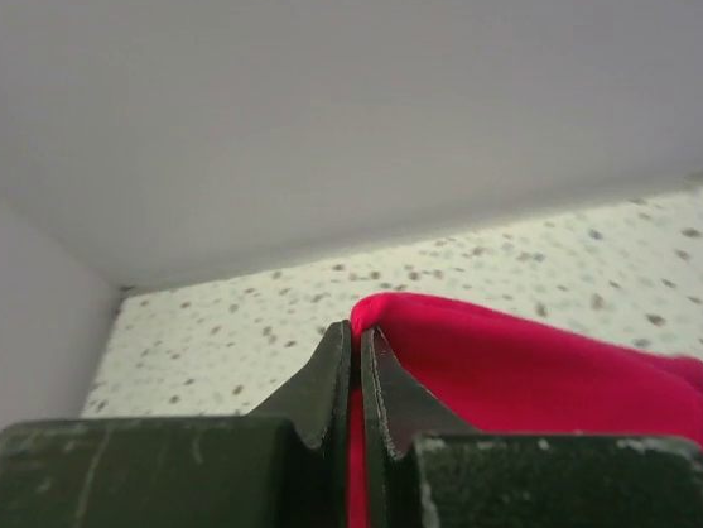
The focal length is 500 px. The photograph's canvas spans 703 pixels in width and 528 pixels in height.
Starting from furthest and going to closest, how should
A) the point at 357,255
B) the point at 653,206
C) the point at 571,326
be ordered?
the point at 357,255 → the point at 653,206 → the point at 571,326

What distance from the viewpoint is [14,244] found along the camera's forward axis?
3.039 ft

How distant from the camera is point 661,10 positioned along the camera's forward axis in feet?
1.820

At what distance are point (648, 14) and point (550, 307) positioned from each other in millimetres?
378

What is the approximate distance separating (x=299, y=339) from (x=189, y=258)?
1.059 ft

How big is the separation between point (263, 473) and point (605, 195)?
0.846 m

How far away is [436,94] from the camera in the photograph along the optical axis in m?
0.664

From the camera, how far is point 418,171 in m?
0.777

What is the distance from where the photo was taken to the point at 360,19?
59.0 cm

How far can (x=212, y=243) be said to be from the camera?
0.961 meters

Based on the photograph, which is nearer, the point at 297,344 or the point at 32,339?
the point at 297,344

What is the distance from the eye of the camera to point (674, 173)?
0.741 meters

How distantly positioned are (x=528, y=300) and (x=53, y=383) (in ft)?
2.884

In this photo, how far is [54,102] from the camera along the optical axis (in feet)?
2.357

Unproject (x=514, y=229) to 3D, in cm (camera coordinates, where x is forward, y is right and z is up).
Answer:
(79.9, 26.3, 5.6)

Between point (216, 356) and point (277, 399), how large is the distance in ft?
2.765

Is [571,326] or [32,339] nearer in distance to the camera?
[571,326]

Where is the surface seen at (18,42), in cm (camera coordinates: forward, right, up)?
(64.5, -42.8, 28.4)

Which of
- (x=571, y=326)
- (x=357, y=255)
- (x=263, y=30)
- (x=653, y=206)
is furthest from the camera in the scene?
(x=357, y=255)

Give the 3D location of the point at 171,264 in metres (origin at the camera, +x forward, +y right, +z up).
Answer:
(1.029, -0.372, -0.002)

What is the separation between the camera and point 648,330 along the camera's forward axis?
0.633m

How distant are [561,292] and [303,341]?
412 millimetres

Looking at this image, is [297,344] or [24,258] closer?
[297,344]
